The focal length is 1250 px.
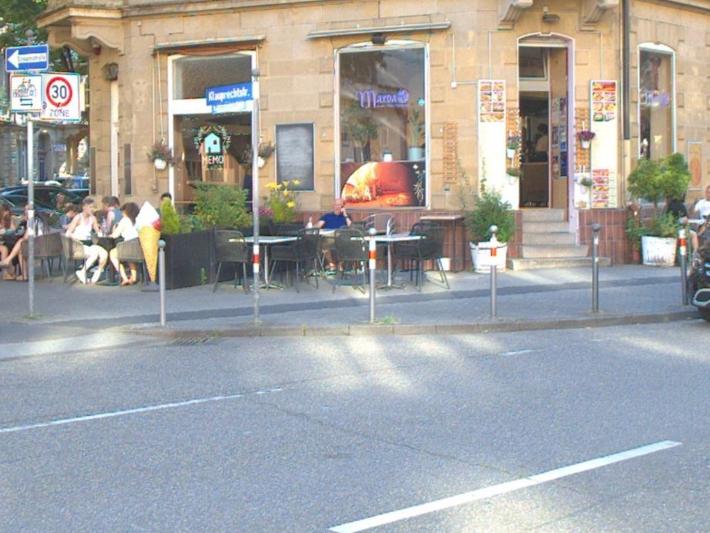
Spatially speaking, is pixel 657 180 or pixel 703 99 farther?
pixel 703 99

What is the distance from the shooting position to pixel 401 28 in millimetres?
21830

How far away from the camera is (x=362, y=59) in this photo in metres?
24.2

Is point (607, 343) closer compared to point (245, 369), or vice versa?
point (245, 369)

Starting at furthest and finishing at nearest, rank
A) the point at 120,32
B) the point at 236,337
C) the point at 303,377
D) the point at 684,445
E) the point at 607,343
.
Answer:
the point at 120,32
the point at 236,337
the point at 607,343
the point at 303,377
the point at 684,445

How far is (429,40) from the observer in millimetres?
21732

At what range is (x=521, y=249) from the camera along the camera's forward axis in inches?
848

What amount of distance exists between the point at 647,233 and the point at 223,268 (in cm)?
759

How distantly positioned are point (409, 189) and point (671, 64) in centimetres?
581

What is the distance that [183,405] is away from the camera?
937cm

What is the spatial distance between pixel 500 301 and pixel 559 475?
8.43m

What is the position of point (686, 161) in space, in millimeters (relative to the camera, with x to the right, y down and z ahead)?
(6208, -1893, 23963)

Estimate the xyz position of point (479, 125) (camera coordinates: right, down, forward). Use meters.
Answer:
(2.12, -2.29, 21.48)

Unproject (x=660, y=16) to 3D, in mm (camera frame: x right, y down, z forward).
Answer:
(5599, -4370, 23208)

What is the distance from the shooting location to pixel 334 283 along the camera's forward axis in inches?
763

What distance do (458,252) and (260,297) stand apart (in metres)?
4.93

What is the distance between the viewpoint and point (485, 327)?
14666 mm

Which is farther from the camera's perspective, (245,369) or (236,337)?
(236,337)

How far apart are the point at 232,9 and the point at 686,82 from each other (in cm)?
867

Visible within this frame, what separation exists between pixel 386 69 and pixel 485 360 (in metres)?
14.8

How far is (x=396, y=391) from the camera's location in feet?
32.4

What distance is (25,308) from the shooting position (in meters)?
17.0

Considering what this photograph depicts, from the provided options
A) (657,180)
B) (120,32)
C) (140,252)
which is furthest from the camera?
(120,32)
